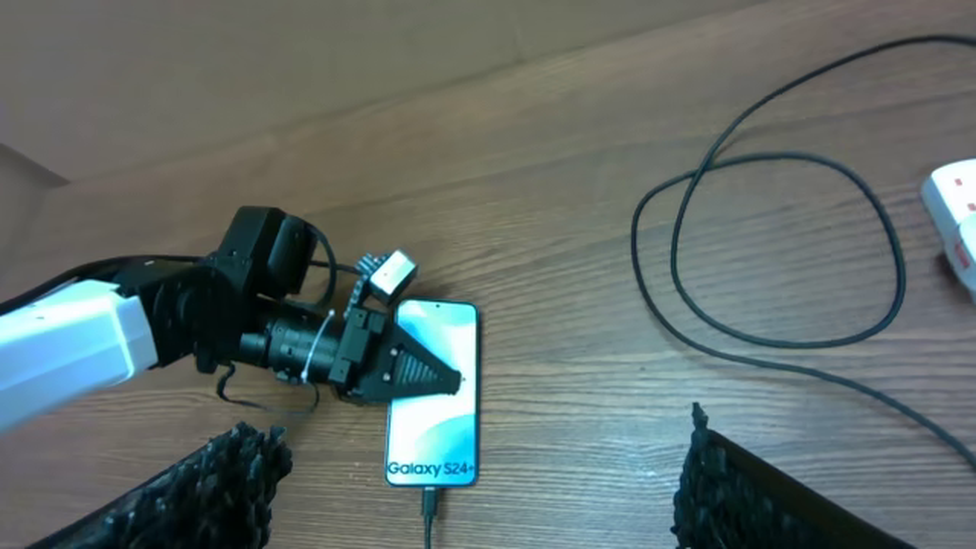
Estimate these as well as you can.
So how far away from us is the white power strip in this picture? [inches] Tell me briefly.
It's 14.1 inches away.
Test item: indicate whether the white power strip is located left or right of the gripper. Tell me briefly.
Going by the photo, right.
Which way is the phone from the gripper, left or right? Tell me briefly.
Looks like left.
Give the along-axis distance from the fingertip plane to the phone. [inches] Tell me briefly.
Around 10.2 inches forward.
